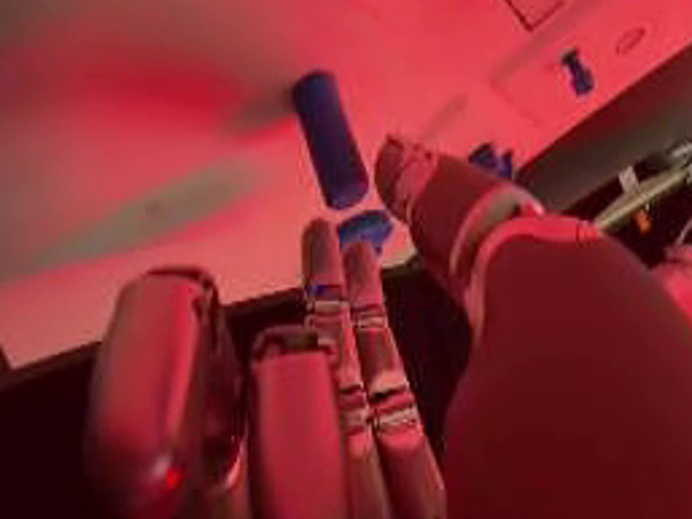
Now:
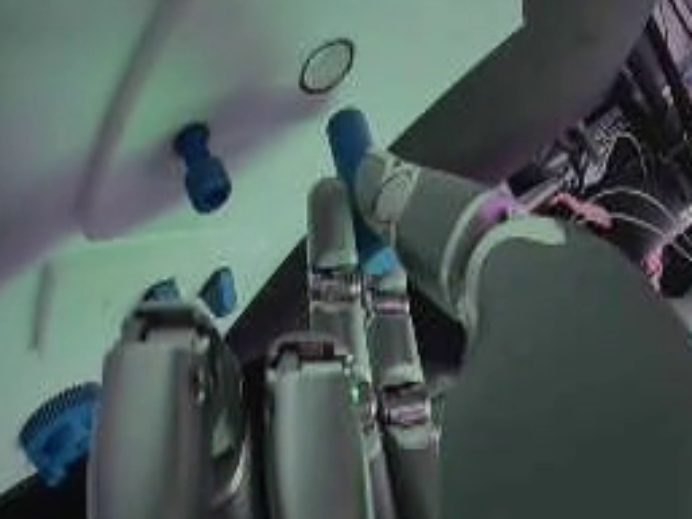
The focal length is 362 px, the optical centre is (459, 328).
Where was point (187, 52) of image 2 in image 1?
[596, 12]
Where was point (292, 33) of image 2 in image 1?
[625, 18]
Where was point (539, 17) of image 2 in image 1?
out of view
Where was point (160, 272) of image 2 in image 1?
[491, 133]
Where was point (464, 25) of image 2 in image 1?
[680, 29]
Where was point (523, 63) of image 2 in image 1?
out of view
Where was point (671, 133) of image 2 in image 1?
out of view
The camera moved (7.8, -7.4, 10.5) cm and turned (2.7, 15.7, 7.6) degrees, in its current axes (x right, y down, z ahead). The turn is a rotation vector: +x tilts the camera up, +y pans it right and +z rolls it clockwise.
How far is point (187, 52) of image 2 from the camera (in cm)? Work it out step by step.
Match in image 1: (596, 12)
Lens distortion: too large to triangulate
Depth ≈ 6.6 cm
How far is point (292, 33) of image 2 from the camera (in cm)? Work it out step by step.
Match in image 1: (625, 18)
Lens distortion: too large to triangulate
Depth ≈ 8.9 cm
